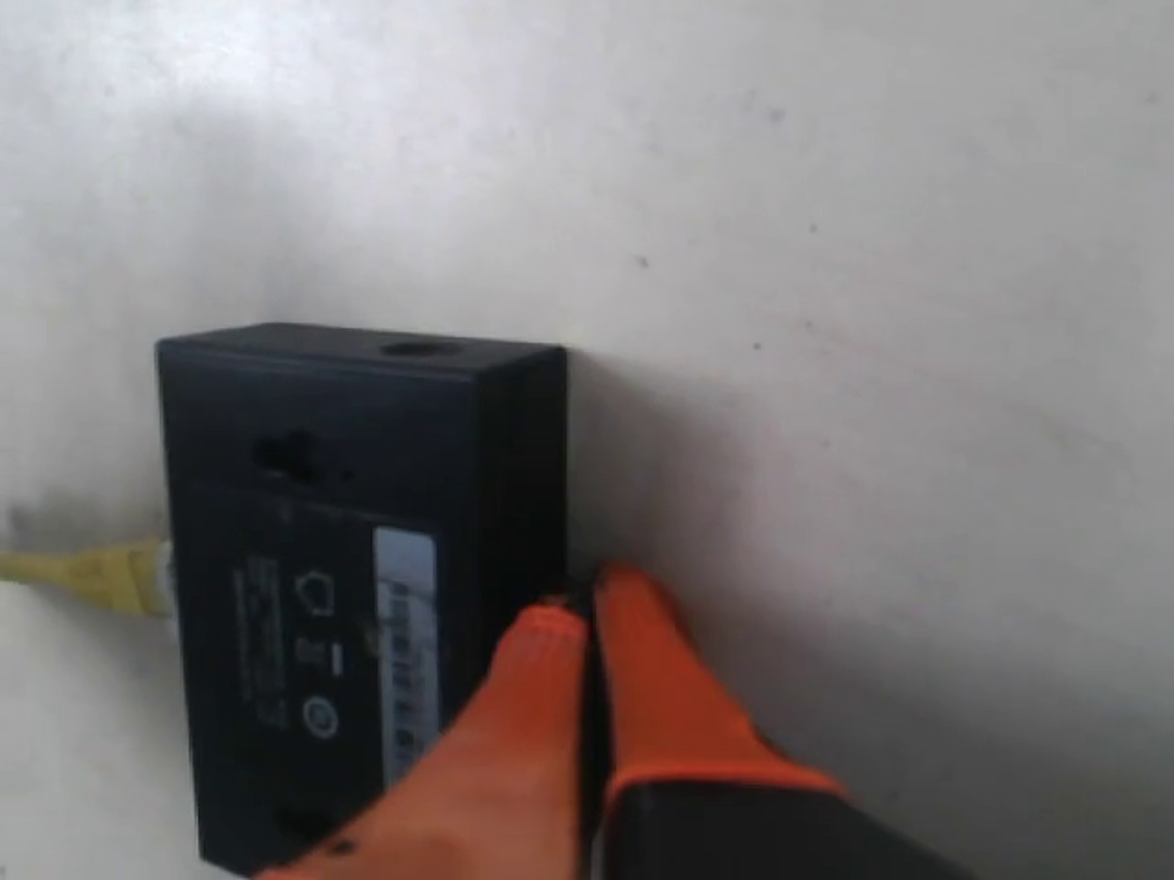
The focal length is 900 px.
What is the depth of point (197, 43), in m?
0.149
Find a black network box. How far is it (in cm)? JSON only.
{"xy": [369, 481], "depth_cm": 11.6}
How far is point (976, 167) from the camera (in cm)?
10.1
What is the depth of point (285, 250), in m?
0.148
